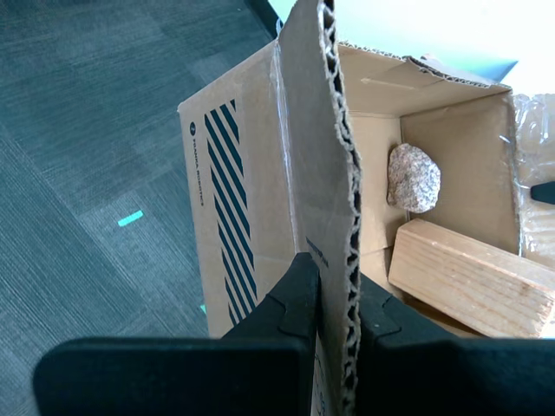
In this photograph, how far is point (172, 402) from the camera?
36mm

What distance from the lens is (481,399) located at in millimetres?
36

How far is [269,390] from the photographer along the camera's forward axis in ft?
0.116

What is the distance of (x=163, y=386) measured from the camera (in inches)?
1.39

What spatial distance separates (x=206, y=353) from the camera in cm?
3.4

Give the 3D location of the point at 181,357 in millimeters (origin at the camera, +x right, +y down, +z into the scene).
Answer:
(-10, 15, 34)

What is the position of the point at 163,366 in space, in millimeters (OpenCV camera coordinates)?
(-12, 16, 34)

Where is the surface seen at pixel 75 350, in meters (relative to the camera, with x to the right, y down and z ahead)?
(-0.021, 0.014, 0.034)

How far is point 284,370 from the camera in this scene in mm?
34

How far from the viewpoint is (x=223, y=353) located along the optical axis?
0.111 ft

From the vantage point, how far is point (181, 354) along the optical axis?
34mm

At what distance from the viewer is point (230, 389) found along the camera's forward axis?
35 mm
